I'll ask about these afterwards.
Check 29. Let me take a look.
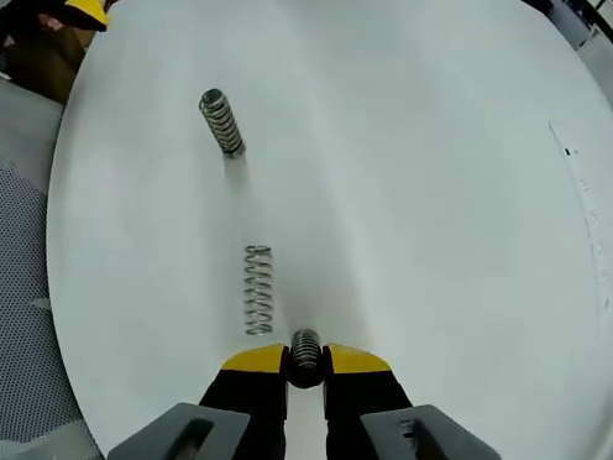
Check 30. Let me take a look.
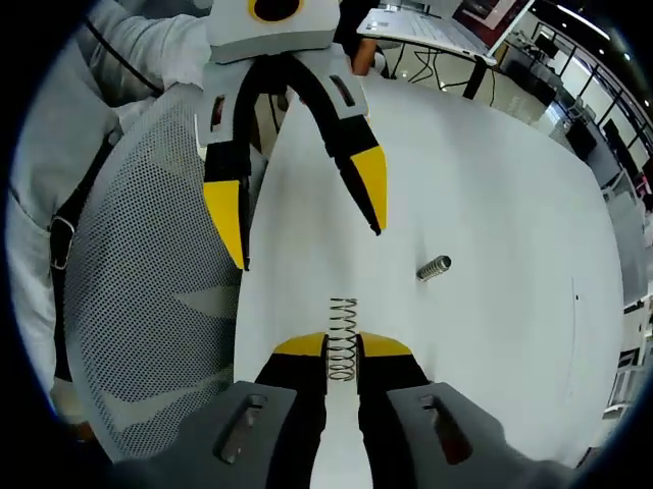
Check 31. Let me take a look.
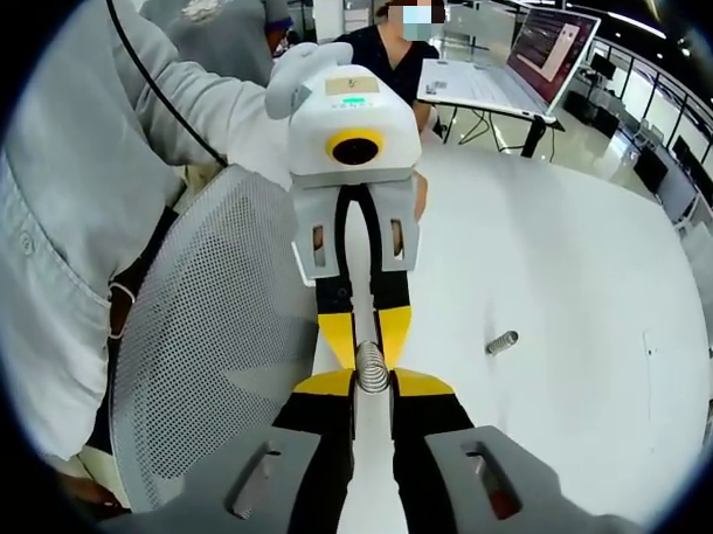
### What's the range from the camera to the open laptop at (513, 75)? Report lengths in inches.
15 inches.

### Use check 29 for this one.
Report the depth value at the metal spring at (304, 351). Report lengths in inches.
5 inches.

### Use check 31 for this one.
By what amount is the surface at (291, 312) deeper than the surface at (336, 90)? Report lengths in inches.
8 inches.

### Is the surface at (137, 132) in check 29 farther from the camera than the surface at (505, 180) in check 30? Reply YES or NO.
NO.

